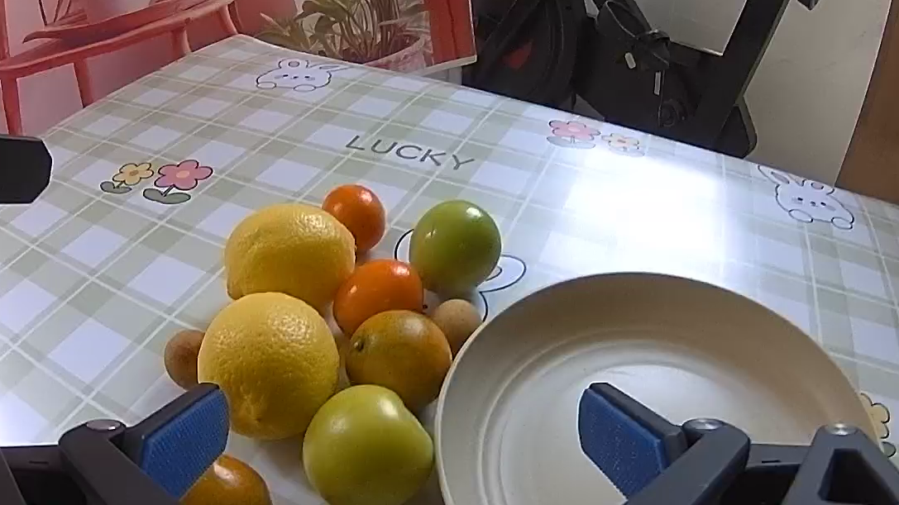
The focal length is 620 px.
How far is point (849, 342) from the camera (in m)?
0.277
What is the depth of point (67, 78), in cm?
83.2
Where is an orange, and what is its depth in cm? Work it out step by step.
Location: (379, 284)
Edges: (333, 306), (419, 278)
Size in pixels = √((419 - 333)² + (306 - 278)²) = 90 px
Actual size ≈ 4.1 cm
Depth = focal length × actual size / size in pixels = 620 × 4.1 / 90 = 28.2 cm
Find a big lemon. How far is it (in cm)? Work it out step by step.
Location: (296, 250)
Edges: (226, 245), (354, 263)
Size in pixels = √((354 - 226)² + (263 - 245)²) = 129 px
Actual size ≈ 6.0 cm
Depth = focal length × actual size / size in pixels = 620 × 6.0 / 129 = 28.8 cm
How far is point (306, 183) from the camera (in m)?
0.406
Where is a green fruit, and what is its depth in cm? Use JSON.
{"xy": [365, 449], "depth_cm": 19.9}
